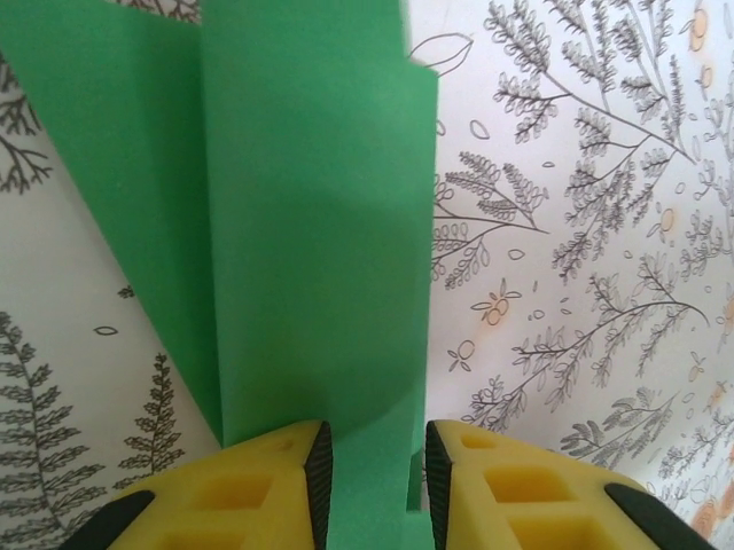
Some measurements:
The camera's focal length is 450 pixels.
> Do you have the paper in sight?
yes
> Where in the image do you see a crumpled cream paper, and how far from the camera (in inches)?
I can't find the crumpled cream paper in this picture.
